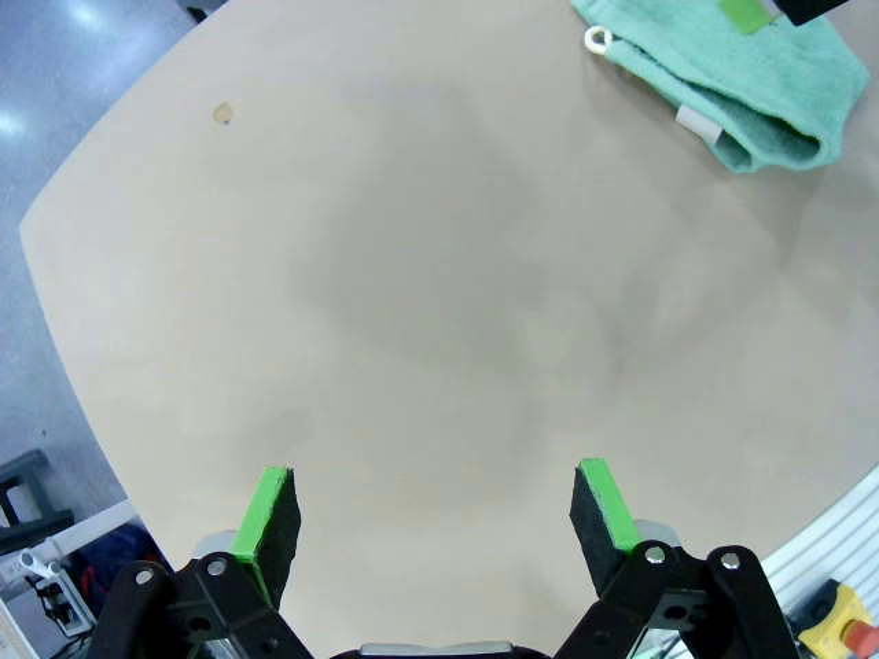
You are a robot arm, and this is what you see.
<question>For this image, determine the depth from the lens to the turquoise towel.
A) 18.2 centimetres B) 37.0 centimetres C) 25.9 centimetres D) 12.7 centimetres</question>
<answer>C</answer>
